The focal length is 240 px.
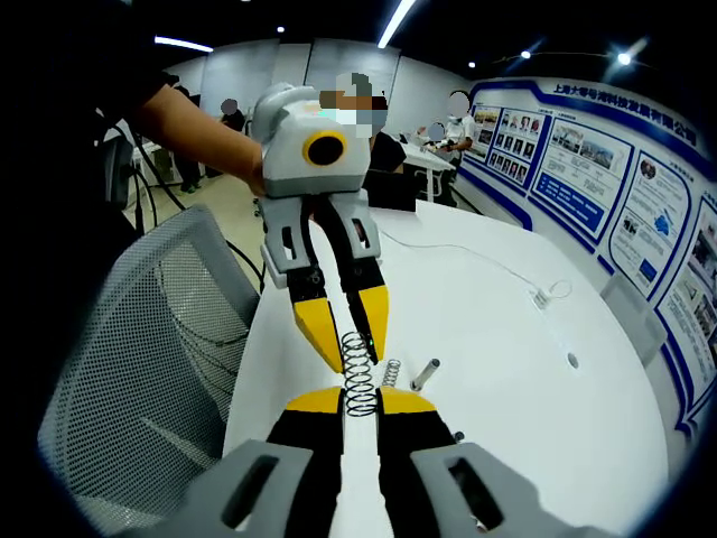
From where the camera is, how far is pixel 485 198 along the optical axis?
320.7cm

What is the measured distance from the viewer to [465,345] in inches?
12.88

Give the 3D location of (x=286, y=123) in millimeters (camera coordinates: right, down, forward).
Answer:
(-45, -92, 113)

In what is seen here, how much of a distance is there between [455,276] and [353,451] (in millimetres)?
388

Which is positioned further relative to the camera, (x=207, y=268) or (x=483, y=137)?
(x=483, y=137)

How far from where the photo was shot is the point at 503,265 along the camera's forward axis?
563mm

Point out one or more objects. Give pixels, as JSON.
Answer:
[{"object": "spring", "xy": [360, 379]}]

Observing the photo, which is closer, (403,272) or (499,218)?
(403,272)

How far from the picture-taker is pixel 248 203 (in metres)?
2.291

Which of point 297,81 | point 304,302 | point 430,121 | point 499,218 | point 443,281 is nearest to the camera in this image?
point 304,302

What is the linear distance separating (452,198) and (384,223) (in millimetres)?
2380

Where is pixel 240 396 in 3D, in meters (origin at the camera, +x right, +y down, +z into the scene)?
(-0.134, 0.130, 0.211)

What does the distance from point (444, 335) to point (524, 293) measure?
30.9 centimetres

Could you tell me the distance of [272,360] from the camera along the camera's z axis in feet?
0.840

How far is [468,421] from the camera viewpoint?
230mm

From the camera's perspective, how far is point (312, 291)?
146mm

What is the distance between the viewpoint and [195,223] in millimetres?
225

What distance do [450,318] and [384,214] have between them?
38.4 centimetres
